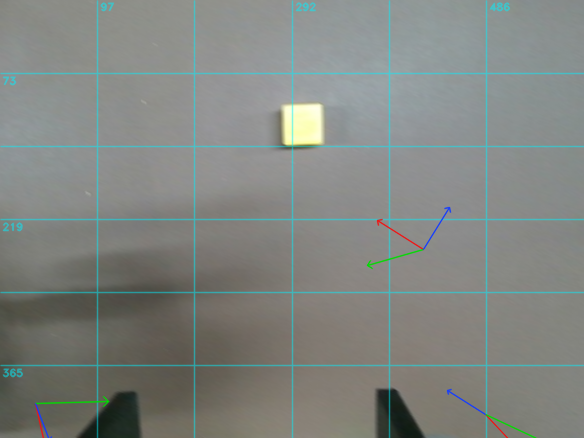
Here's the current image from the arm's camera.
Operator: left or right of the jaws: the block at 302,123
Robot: Right
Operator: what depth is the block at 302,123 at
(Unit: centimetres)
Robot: 51.9 centimeters
